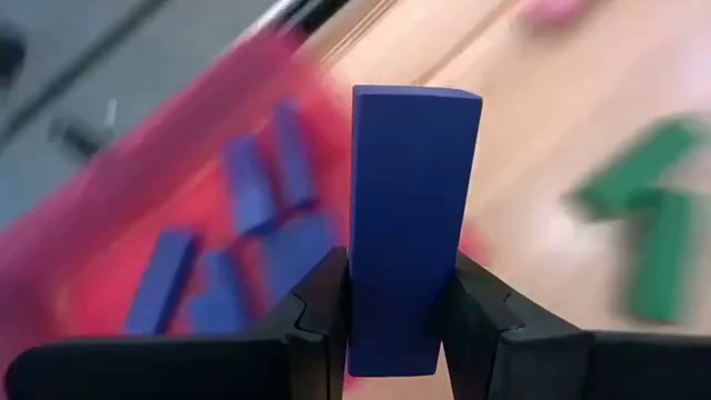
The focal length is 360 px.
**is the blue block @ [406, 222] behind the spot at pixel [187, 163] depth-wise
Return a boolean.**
False

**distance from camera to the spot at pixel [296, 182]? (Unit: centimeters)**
That's 23.6 cm.

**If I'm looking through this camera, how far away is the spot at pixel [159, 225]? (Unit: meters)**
Maybe 0.269 m.

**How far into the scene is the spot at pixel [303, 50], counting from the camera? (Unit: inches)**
Maybe 11.3 in.

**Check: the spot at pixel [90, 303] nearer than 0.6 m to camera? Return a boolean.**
True

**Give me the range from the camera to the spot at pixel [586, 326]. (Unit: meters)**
0.207 m.

